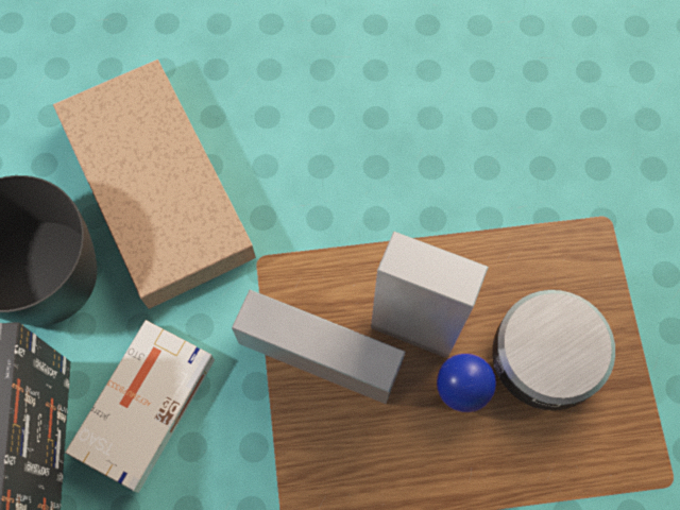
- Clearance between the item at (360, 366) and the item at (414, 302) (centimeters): 1.9 centimeters
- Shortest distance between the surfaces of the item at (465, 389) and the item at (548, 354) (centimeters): 0.7 centimeters
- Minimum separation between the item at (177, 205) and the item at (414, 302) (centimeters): 10.5 centimeters
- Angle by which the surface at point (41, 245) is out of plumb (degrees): 90°
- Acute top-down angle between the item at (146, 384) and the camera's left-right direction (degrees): 63°
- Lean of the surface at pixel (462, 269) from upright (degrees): 90°
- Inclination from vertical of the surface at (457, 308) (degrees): 0°
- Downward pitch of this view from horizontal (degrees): 71°
